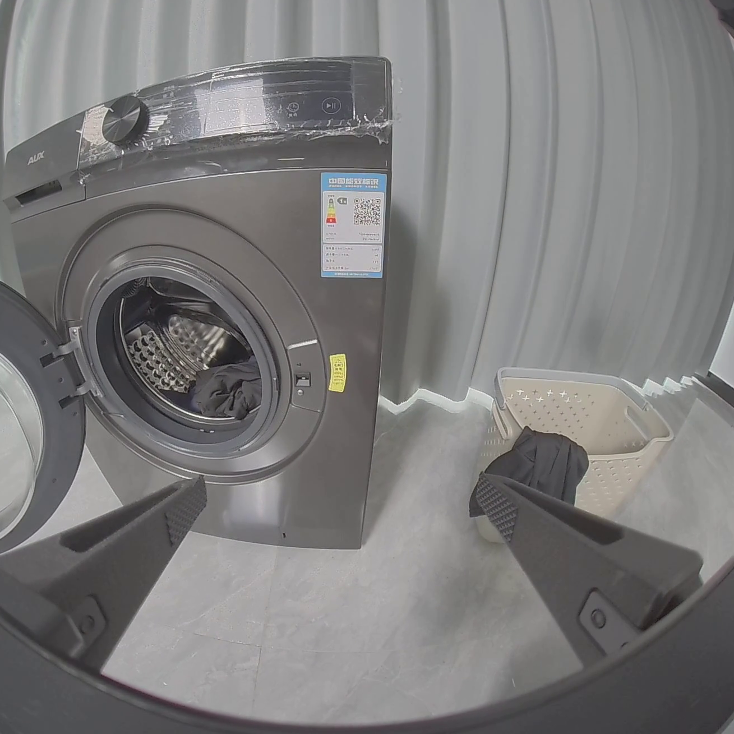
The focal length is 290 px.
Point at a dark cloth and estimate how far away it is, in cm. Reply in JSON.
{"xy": [225, 389], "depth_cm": 50.4}
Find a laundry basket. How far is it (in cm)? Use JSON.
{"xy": [595, 411], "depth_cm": 58.7}
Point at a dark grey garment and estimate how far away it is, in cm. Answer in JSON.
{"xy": [550, 465], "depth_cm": 38.0}
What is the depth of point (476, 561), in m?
0.51
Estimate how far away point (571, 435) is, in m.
0.63
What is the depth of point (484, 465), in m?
0.60
